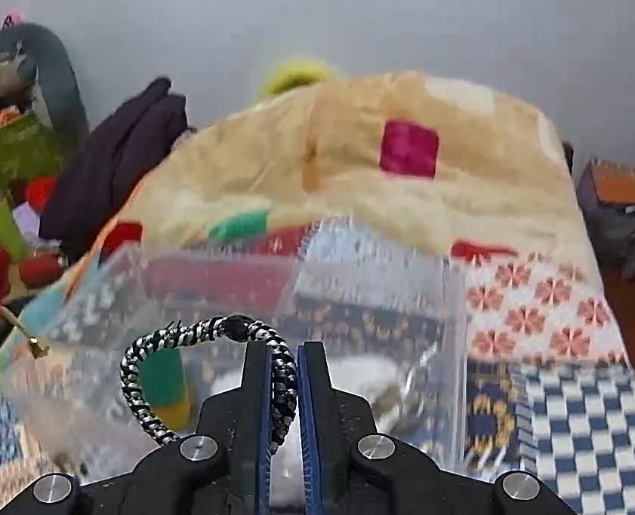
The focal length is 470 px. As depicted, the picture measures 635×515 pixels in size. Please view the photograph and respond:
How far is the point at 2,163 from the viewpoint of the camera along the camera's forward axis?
1330 mm

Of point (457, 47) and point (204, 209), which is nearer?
point (204, 209)

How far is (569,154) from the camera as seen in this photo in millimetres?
785

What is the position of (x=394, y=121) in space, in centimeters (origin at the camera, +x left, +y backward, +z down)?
(-11.7, -67.3, -20.3)

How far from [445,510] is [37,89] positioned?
1867 mm

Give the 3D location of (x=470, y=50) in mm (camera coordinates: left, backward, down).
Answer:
(-485, -1298, -635)

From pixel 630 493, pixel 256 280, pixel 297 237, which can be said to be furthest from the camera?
pixel 297 237

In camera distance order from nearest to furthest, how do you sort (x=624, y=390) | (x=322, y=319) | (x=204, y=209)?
(x=624, y=390)
(x=322, y=319)
(x=204, y=209)

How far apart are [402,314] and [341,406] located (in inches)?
12.50

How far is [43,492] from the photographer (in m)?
0.062

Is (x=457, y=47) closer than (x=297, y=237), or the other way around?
(x=297, y=237)

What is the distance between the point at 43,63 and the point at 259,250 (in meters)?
1.532

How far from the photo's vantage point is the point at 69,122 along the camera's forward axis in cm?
159.2

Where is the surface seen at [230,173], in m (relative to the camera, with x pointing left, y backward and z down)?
(0.139, -0.735, -0.136)

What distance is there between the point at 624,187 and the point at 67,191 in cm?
143.5

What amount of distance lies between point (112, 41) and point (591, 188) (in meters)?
1.714

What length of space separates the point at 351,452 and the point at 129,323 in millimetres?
314

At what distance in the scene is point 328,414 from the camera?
0.305 ft

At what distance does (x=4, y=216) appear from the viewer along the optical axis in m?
0.950

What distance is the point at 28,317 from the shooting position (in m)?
0.624

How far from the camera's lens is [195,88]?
155.0 centimetres

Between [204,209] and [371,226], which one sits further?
[204,209]

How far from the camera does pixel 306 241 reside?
493 mm
